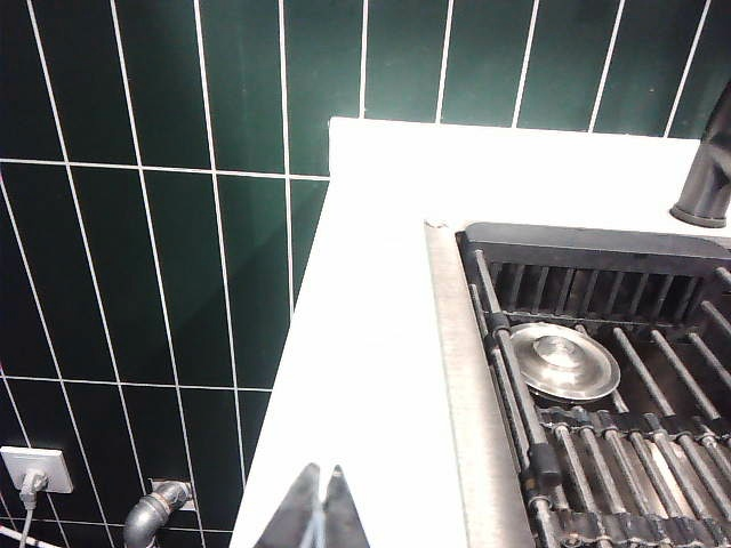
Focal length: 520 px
<question>Please verify whether the lens is less than 70 centimeters from the round metal strainer seen at 562,361.</question>
<answer>yep</answer>
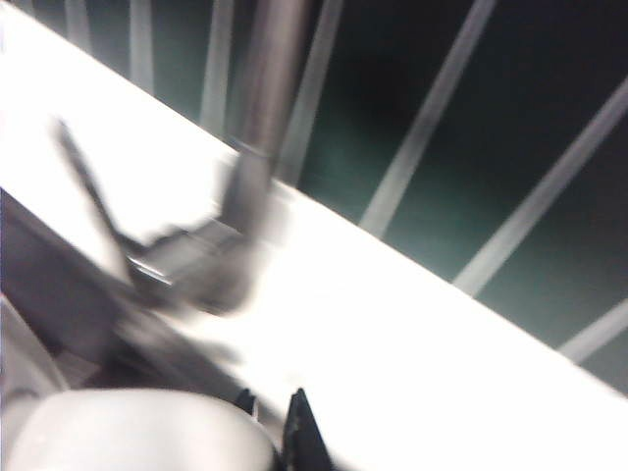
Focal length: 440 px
<question>Please verify whether the lens is less than 50 centimeters from the faucet seen at 263,109.</question>
<answer>yep</answer>
